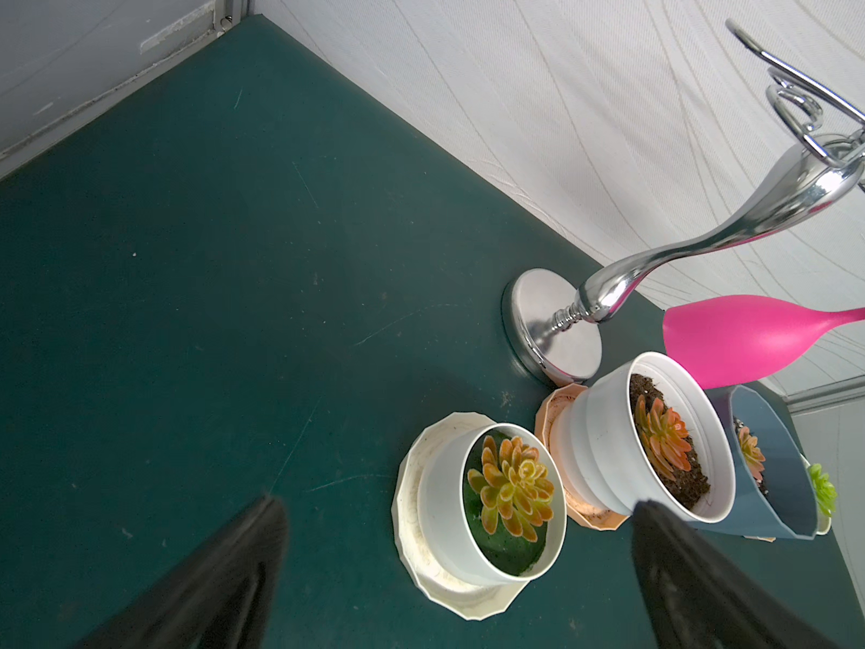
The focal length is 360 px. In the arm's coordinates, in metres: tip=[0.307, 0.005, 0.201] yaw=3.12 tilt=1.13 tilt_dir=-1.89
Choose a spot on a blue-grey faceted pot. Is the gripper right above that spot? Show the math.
Blue-grey faceted pot: pixel (758, 521)
Where the gripper would land: (300, 545)
Offset right in the picture ~ 0.369 m
Offset up in the picture ~ 0.021 m
Picture right, in the arm's axes = (cos(yaw), sin(yaw)) = (cos(3.12), sin(3.12)) = (-1.000, 0.022)
Picture up, in the arm's axes = (-sin(yaw), cos(yaw)) = (-0.022, -1.000)
Move = offset right * picture right + offset up * picture up = 0.369 * (-1.000, 0.022) + 0.021 * (-0.022, -1.000) = (-0.369, -0.013) m
Goal = tip + move = (0.307, 0.005) + (-0.369, -0.013) = (-0.062, -0.008) m
Length of the move = sqrt((-0.369)**2 + (-0.013)**2) = 0.369 m
Lined up (within 0.02 m)? 0.369 >= 0.02, so no
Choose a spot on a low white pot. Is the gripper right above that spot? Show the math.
Low white pot: pixel (440, 494)
Where the gripper would land: (300, 545)
Offset right in the picture ~ 0.069 m
Offset up in the picture ~ 0.027 m
Picture right, in the arm's axes = (cos(yaw), sin(yaw)) = (cos(3.12), sin(3.12)) = (-1.000, 0.022)
Picture up, in the arm's axes = (-sin(yaw), cos(yaw)) = (-0.022, -1.000)
Move = offset right * picture right + offset up * picture up = 0.069 * (-1.000, 0.022) + 0.027 * (-0.022, -1.000) = (-0.070, -0.025) m
Goal = tip + move = (0.307, 0.005) + (-0.070, -0.025) = (0.237, -0.020) m
Length of the move = sqrt((-0.070)**2 + (-0.025)**2) = 0.074 m
Lined up (within 0.02 m)? 0.074 >= 0.02, so no
